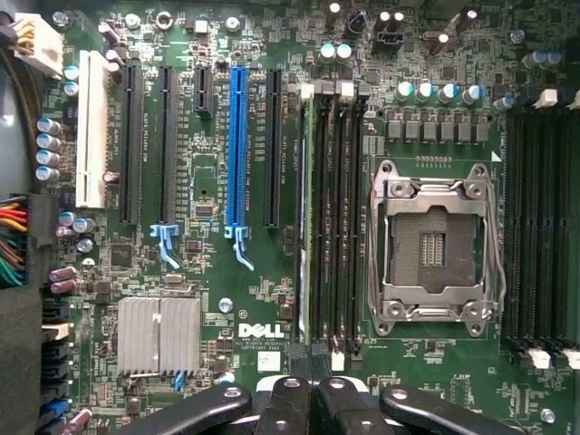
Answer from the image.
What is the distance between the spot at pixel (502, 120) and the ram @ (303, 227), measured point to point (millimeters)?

Somewhere around 138 mm.

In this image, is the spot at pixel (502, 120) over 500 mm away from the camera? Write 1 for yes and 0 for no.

0

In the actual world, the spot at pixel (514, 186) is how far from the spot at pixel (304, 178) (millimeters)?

About 126 mm, straight-line.

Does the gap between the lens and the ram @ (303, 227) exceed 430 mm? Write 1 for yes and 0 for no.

0

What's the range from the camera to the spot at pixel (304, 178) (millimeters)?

Maybe 205 mm.

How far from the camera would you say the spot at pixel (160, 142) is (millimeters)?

Roughly 201 mm.

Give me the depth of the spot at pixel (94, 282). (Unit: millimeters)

I'd say 208 mm.

